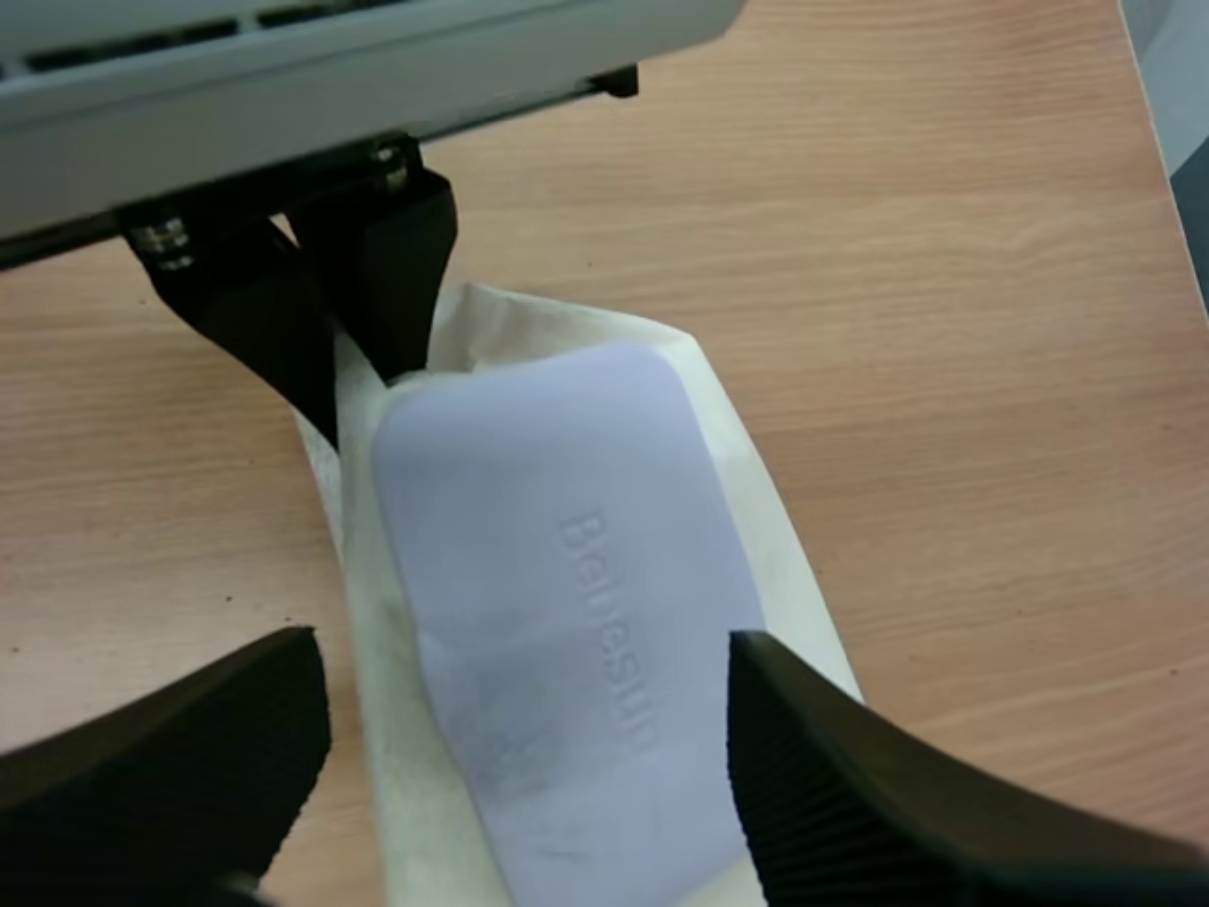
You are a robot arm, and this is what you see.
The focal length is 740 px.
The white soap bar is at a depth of 148 millimeters.
